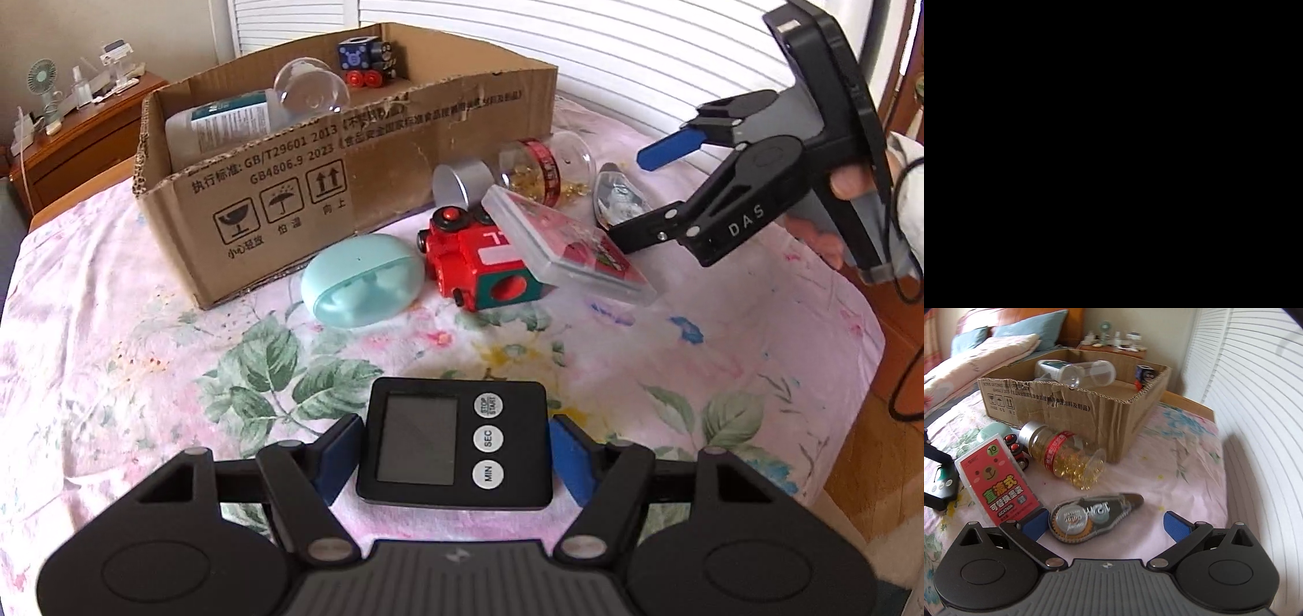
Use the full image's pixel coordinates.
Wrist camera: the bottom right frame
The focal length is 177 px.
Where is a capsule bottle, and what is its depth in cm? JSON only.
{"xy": [1066, 457], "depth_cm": 15.3}
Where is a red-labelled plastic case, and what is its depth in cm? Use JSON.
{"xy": [1000, 483], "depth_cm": 13.5}
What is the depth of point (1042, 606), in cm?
3.3
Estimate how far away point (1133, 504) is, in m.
0.155
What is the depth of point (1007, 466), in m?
0.142
